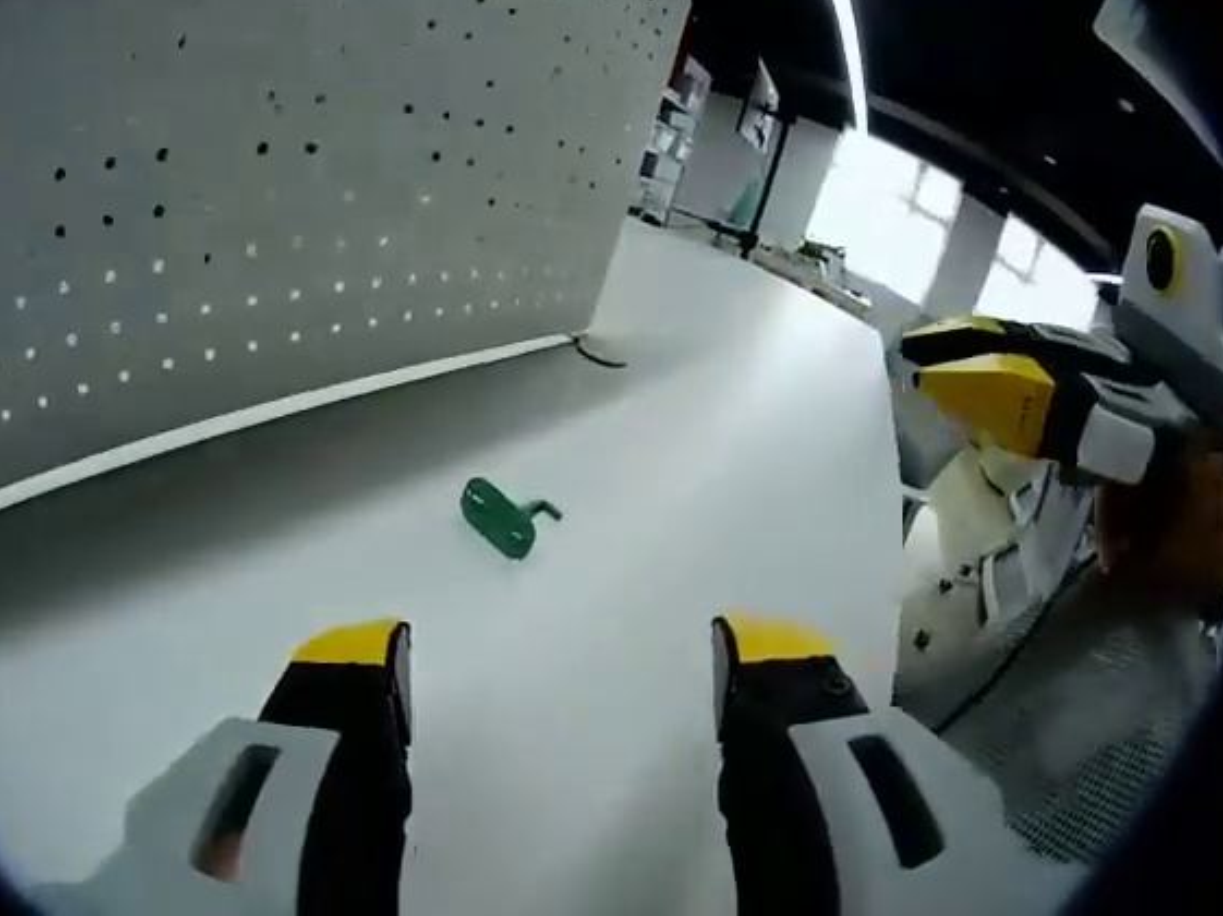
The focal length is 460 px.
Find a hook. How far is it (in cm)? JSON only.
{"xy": [504, 515], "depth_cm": 20.4}
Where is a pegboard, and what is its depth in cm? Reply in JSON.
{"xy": [249, 197], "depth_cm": 16.4}
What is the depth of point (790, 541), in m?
0.27
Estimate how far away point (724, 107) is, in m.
4.24
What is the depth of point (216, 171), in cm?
14.4
